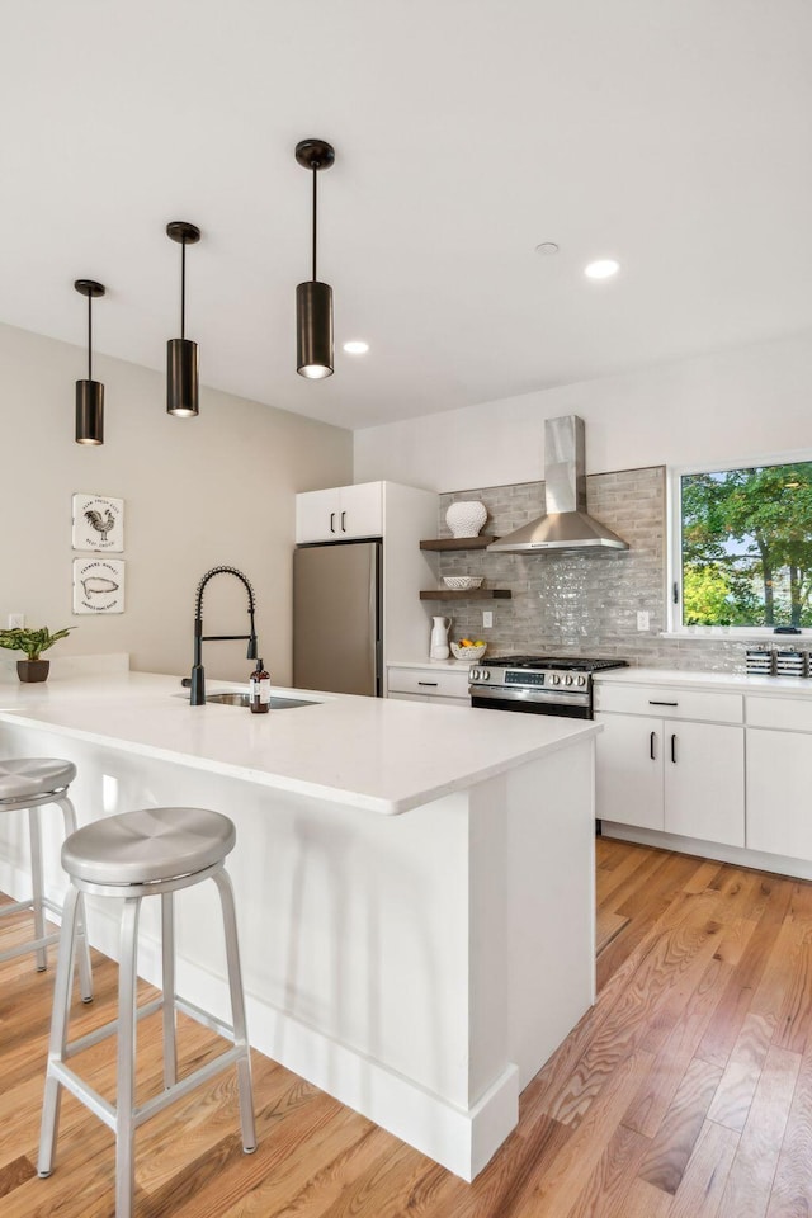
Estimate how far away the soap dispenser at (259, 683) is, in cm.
214.3
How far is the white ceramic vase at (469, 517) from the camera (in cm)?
448.0
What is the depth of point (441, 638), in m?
4.578
